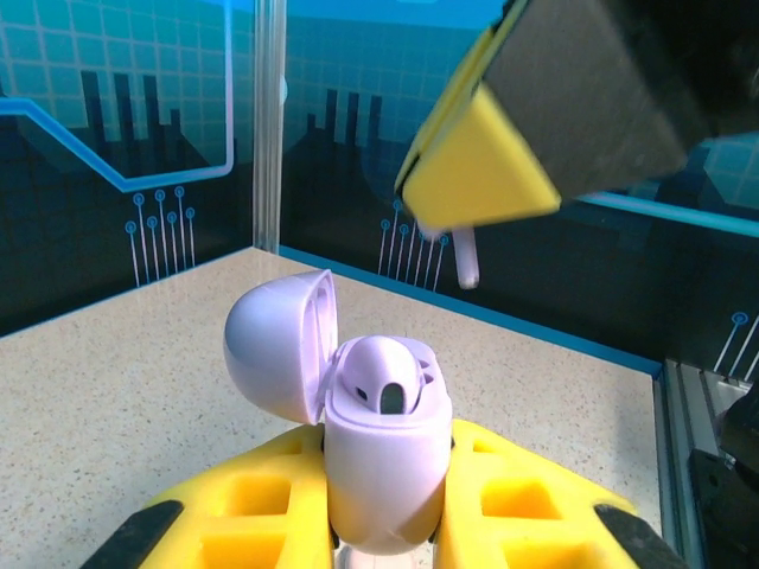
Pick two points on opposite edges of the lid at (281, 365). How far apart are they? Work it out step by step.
Physical size ≈ 2.2 cm
Edges: (281, 279), (281, 416)
Size in the image = 416 - 279 = 137 px
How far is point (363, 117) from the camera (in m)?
0.777
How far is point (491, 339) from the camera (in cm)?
66.7
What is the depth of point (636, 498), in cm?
42.1
